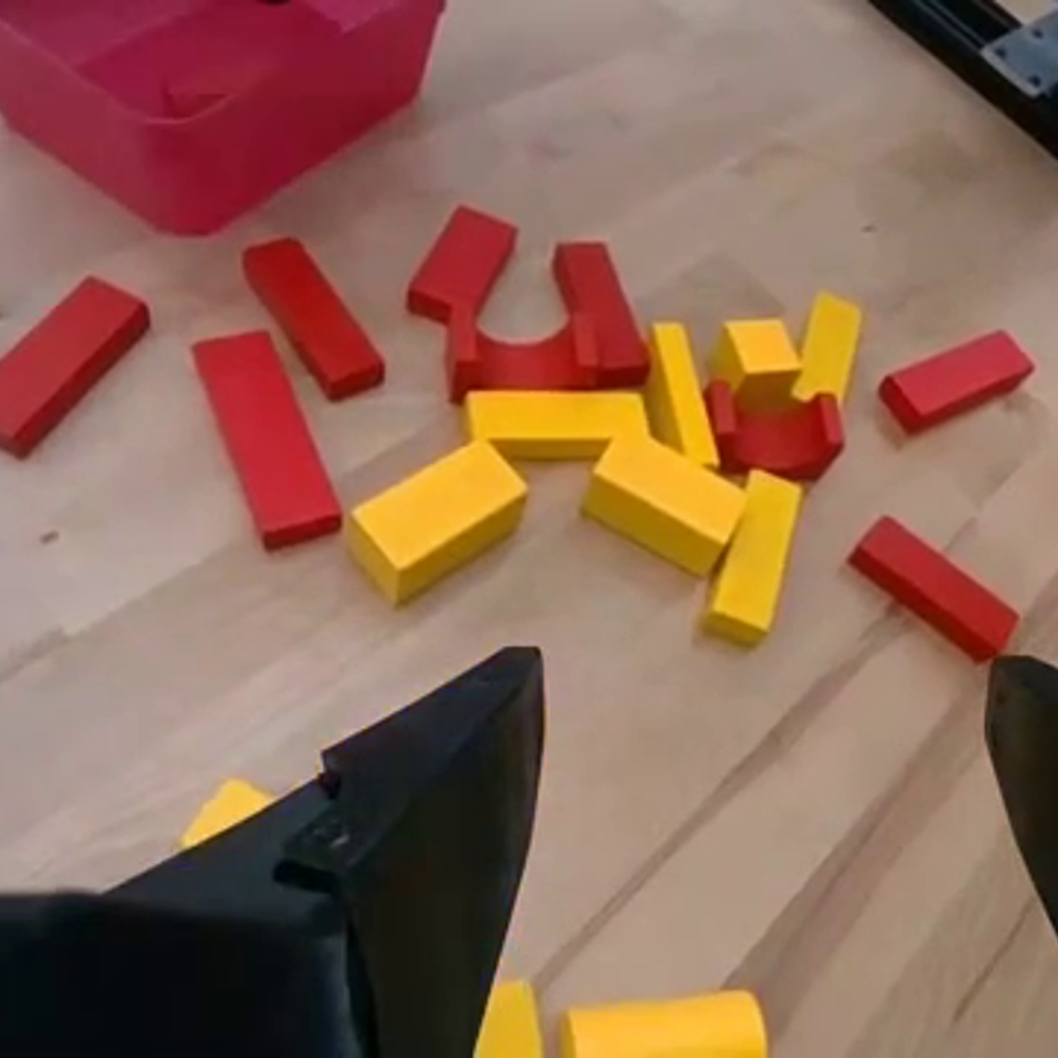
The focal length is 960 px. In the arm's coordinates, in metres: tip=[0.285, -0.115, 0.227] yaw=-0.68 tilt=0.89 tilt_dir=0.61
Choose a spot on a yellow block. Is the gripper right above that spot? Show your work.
Yellow block: at (448, 512)
Where the gripper would land: (473, 931)
Gap right in the image ≈ -0.026 m
Gap up in the image ≈ 0.140 m
Image right, in the arm's axes = (cos(yaw), sin(yaw)) = (cos(-0.68), sin(-0.68)) = (0.778, -0.629)
Image up, in the arm's axes = (-sin(yaw), cos(yaw)) = (0.629, 0.778)
Move = gap right · image right + gap up · image up = -0.026 · (0.778, -0.629) + 0.140 · (0.629, 0.778) = (0.068, 0.125) m
Target = tip + move = (0.285, -0.115) + (0.068, 0.125) = (0.353, 0.010) m
Length of the move = √(0.068² + 0.125²) = 0.142 m
Lined up (within 0.02 m)? 0.142 ≥ 0.02, so no
